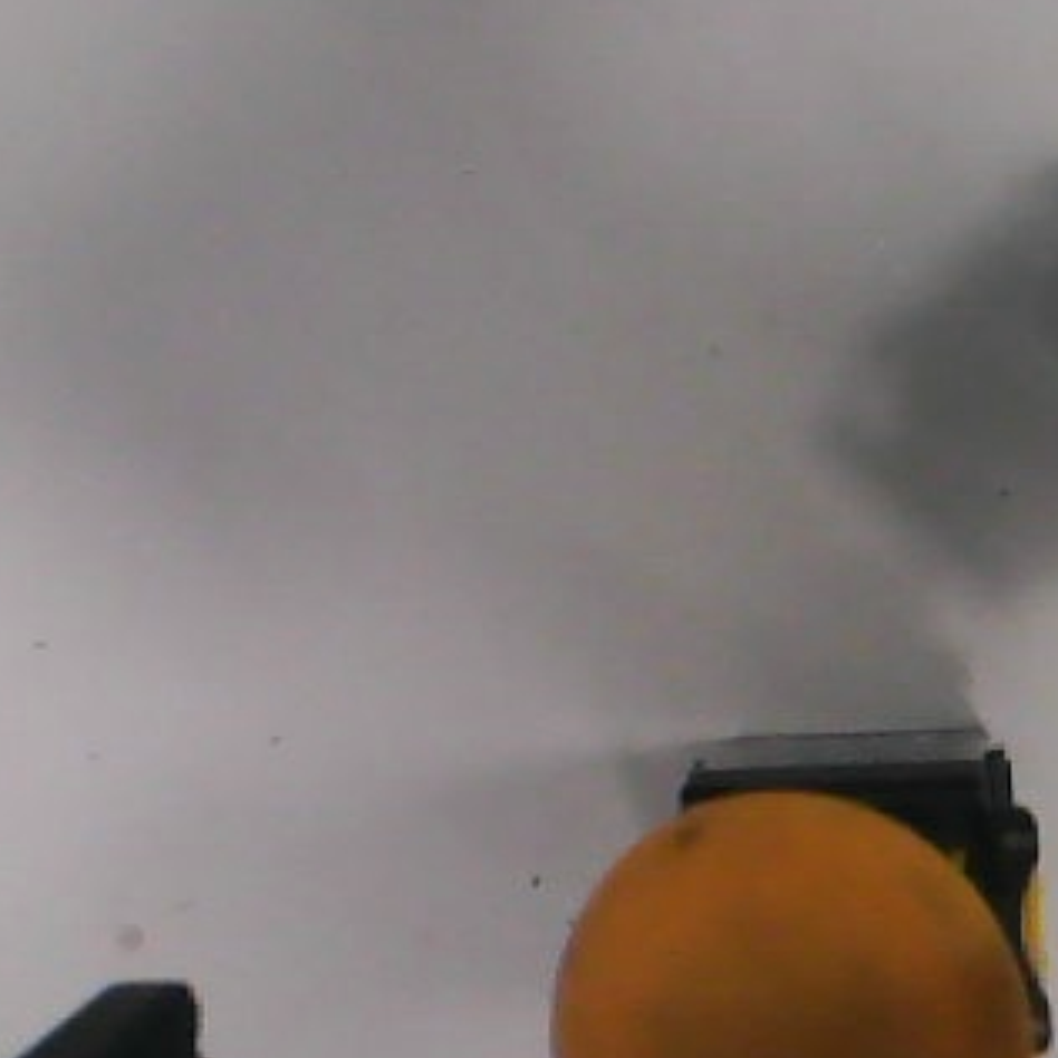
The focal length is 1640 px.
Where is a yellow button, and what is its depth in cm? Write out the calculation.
Pixel: (791, 996)
Edges: (557, 1044), (1029, 1044)
Size in pixels = 1029 - 557 = 472 px
Physical size ≈ 3.9 cm
Depth = focal length × physical size / size in pixels = 1640 × 3.9 / 472 = 13.6 cm
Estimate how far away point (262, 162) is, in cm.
21.2
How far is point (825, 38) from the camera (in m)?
0.200
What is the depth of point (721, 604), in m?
0.207
